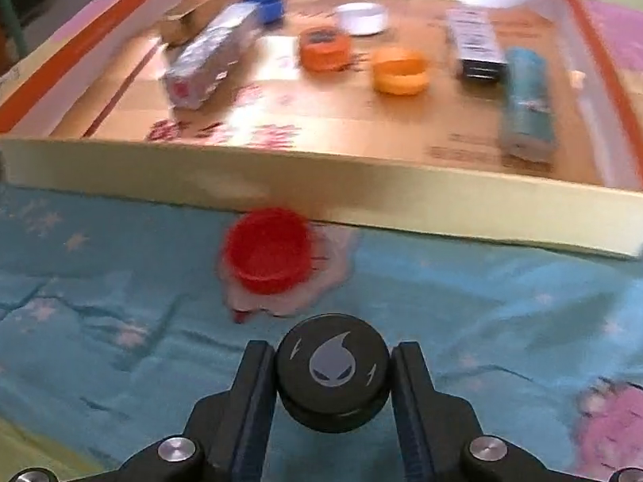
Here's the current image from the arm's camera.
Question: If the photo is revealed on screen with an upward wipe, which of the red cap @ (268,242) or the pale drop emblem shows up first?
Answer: the pale drop emblem

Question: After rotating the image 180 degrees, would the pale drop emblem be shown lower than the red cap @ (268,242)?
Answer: no

